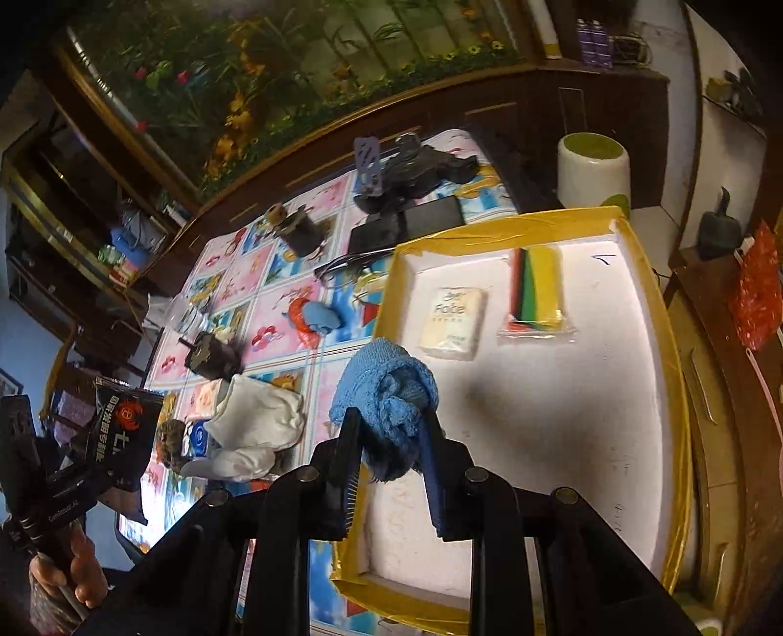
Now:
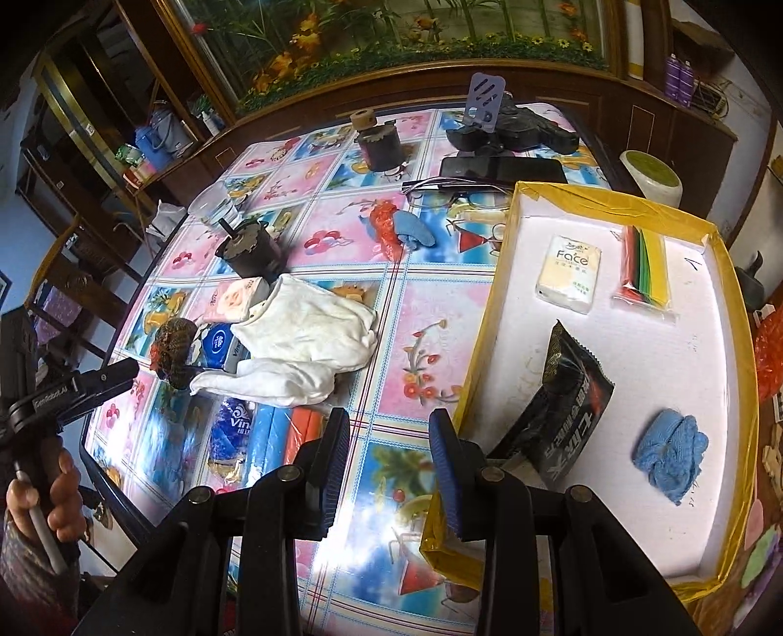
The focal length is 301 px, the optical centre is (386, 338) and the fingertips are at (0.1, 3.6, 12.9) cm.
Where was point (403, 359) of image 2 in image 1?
[323, 432]
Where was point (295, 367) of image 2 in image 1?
[240, 453]
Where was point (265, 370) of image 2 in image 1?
[222, 458]
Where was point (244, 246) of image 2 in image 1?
[202, 357]
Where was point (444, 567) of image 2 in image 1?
[353, 595]
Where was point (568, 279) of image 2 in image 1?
[444, 333]
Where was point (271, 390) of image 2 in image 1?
[228, 472]
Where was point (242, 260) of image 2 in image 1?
[204, 368]
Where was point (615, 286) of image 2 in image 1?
[502, 321]
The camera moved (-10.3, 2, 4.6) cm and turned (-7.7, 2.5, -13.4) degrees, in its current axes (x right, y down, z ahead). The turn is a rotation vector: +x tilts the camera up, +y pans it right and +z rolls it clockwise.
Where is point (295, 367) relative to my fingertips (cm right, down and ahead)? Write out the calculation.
Match in image 1: (240, 453)
Lens distortion: too large to triangulate
Depth ~ 20.3 cm
Right of the camera ~ -6.3 cm
Down from the camera ~ 2.1 cm
From the fingertips = (right, down, depth) - fingertips = (-6.3, 2.1, 20.3) - (0.1, 3.6, 12.9) = (-6.4, -1.5, 7.4) cm
Between the fingers? no
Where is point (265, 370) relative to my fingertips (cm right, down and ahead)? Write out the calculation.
Match in image 1: (222, 458)
Lens distortion: too large to triangulate
Depth ~ 19.8 cm
Right of the camera ~ -8.5 cm
Down from the camera ~ 2.3 cm
From the fingertips = (right, down, depth) - fingertips = (-8.5, 2.3, 19.8) - (0.1, 3.6, 12.9) = (-8.6, -1.3, 6.9) cm
Between the fingers? no
